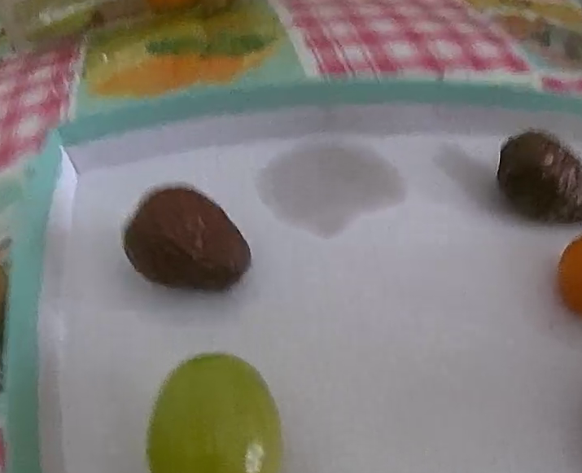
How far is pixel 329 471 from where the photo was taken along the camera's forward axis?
0.14 m

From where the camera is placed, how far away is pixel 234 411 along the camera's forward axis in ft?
0.40

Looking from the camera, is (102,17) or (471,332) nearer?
(471,332)

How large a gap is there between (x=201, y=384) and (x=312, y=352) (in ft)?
0.16

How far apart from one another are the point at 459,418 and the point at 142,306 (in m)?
0.12

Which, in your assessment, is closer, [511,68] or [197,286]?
[197,286]

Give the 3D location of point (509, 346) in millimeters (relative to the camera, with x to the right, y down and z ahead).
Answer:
(80, 38, 168)

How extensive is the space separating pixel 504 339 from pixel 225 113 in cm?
14.2

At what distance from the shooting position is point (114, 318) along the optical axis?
173mm

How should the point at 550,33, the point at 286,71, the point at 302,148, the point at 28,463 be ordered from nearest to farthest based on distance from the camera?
the point at 28,463
the point at 302,148
the point at 286,71
the point at 550,33

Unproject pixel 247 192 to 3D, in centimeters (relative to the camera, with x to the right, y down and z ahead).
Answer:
(-1.8, -1.8, 20.2)

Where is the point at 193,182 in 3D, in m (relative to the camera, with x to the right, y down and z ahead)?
(-0.040, -0.024, 0.205)

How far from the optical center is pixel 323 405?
156 millimetres

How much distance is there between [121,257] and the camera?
18.7 centimetres

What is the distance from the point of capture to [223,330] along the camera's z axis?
0.17m

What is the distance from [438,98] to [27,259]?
0.573ft

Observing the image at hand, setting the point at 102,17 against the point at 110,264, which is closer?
the point at 110,264

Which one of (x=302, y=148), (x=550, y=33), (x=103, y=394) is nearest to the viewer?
(x=103, y=394)

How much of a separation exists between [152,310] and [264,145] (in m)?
0.09

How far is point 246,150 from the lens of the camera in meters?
0.21

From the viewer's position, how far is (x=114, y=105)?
0.763 ft

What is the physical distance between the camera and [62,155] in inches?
7.62

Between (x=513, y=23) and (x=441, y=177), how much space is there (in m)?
0.17
